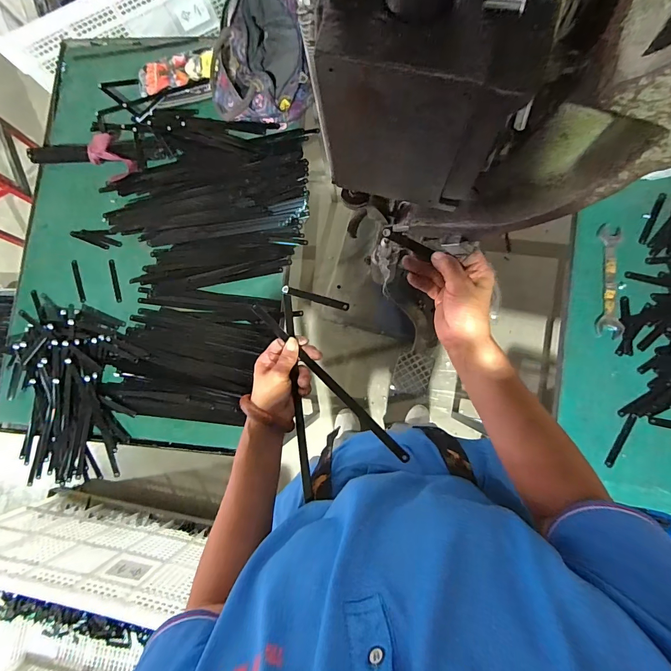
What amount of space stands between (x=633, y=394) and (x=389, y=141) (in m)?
0.644

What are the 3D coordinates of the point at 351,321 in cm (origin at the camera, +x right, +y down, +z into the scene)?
(6.7, -5.9, 152.5)

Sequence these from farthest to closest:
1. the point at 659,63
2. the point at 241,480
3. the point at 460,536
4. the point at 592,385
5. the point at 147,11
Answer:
the point at 147,11 → the point at 592,385 → the point at 241,480 → the point at 460,536 → the point at 659,63

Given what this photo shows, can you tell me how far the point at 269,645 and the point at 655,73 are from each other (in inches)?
14.44

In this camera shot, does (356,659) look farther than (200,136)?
No

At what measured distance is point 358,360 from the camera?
1539mm

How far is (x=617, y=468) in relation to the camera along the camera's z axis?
0.602 metres

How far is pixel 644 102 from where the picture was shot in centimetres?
13.9

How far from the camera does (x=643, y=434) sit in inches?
23.56

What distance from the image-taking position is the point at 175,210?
2.683 ft

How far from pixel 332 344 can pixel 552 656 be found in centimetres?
138.7

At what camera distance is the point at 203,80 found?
2.668 feet

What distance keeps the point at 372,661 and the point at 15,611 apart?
1.801m

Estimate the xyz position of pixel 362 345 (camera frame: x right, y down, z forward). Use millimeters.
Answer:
(116, 44, 1522)

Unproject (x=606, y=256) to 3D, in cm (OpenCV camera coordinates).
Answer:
(49.0, -14.2, 64.5)

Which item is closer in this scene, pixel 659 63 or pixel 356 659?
pixel 659 63

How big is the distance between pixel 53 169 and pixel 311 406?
3.651 feet

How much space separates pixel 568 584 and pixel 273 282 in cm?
66.9

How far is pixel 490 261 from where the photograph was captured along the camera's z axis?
5.196ft

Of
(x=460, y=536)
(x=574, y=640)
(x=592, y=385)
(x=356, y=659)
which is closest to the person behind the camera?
(x=574, y=640)

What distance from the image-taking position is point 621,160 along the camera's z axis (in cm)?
17.5

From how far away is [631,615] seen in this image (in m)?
0.212

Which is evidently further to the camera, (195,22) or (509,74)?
(195,22)
